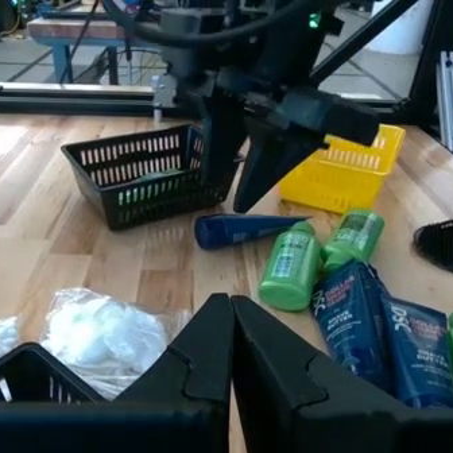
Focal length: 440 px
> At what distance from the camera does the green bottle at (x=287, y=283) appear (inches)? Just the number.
12.2
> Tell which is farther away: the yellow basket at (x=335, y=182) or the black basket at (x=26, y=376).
yellow basket
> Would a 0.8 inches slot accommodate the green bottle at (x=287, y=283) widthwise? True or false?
false
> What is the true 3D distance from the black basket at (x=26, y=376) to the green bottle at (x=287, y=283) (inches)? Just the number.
7.1
